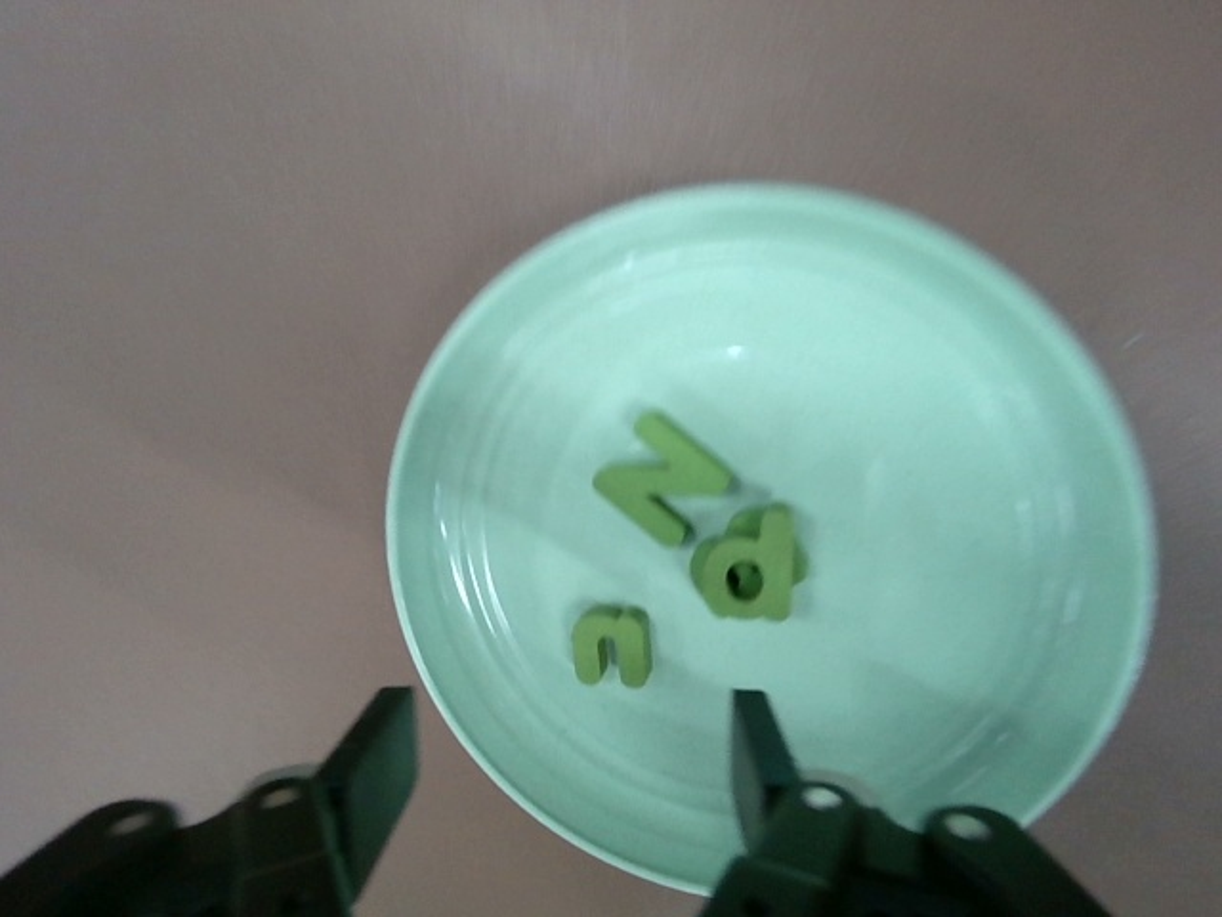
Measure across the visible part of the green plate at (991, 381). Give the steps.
True size ≈ 19.9 cm
Opposite edges: (396, 607), (1134, 445)
Size in pixels = √((1134 − 396)² + (607 − 445)²) = 756 px
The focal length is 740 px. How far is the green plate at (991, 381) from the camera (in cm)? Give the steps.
Depth = focal length × true size / size in pixels = 740 × 19.9 / 756 = 19.5 cm
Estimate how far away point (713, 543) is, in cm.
20.9
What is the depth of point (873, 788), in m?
0.218
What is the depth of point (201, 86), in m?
0.231
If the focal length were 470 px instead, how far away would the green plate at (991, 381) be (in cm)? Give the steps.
Depth = focal length × true size / size in pixels = 470 × 19.9 / 756 = 12.4 cm
